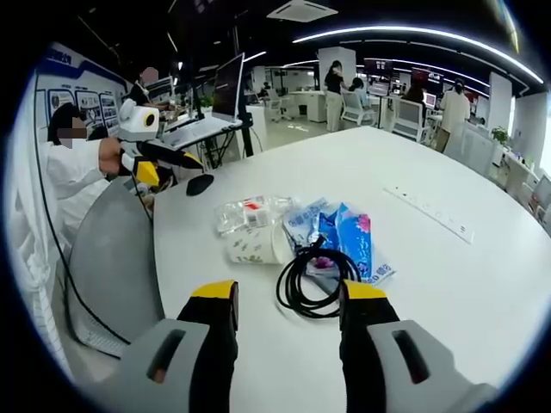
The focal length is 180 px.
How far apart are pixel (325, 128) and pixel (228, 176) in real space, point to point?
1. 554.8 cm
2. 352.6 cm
2
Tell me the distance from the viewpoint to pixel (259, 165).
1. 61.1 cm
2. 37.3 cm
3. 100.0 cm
1
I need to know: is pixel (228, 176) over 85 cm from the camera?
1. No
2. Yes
1
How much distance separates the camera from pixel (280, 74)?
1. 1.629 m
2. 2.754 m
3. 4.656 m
3
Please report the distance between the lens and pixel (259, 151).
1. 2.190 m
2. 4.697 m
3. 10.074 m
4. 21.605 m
1
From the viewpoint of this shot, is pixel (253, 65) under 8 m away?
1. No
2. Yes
2
